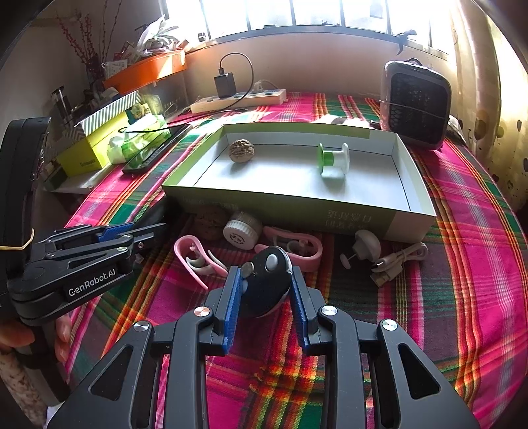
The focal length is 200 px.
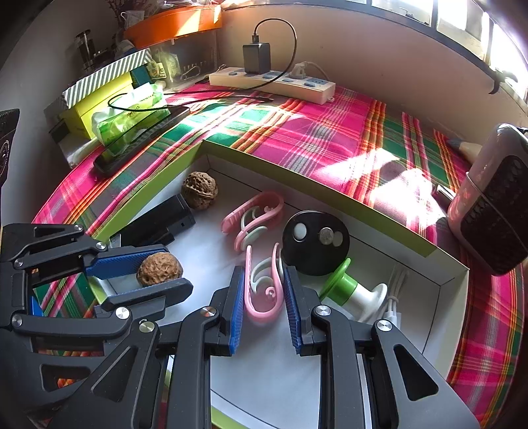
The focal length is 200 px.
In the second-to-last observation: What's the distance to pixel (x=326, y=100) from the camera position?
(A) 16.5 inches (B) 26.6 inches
(A)

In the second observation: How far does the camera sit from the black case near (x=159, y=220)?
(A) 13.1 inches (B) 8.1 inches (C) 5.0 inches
(C)

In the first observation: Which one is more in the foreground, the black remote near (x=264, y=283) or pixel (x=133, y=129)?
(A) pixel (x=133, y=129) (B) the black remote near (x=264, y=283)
(B)

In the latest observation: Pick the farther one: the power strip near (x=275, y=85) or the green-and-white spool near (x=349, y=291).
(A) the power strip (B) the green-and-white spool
(A)

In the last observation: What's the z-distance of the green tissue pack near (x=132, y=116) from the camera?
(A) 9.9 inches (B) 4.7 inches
(A)

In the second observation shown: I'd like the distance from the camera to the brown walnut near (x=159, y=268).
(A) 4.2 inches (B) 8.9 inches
(A)

